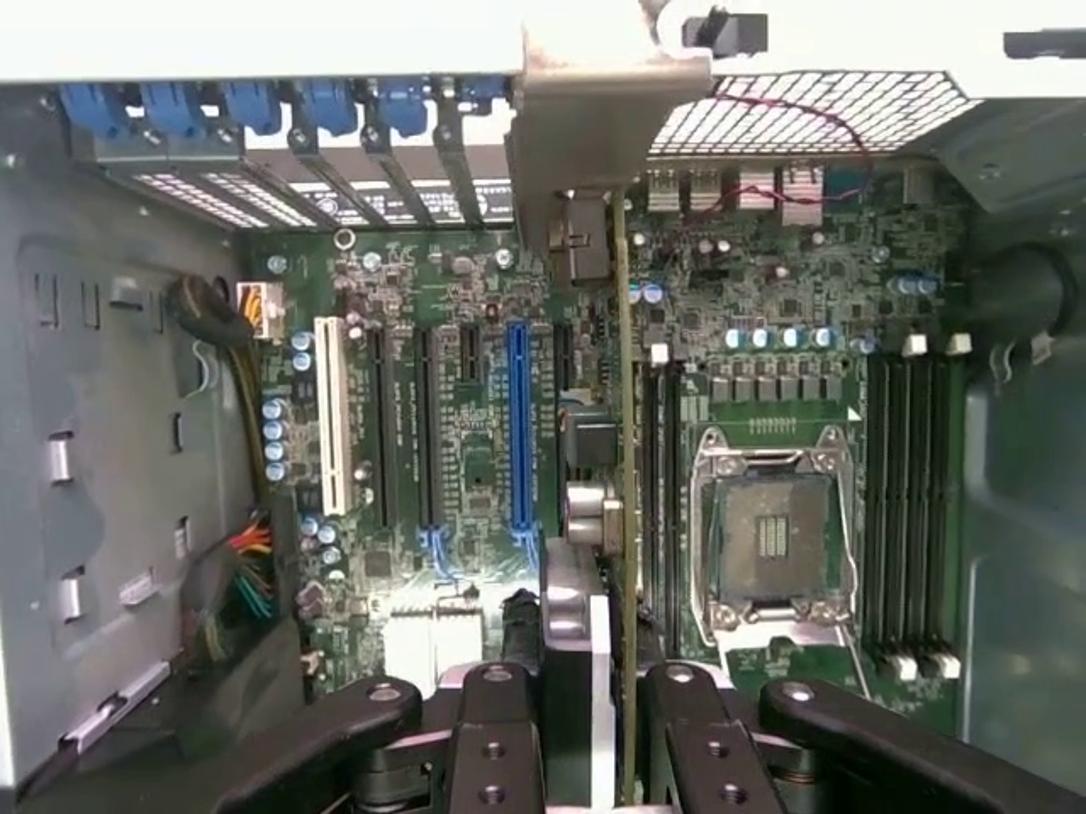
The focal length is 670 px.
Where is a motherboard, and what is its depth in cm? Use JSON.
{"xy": [801, 348], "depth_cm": 30.3}
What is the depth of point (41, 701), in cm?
16.9
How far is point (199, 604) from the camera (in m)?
0.236
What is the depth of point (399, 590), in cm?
30.5
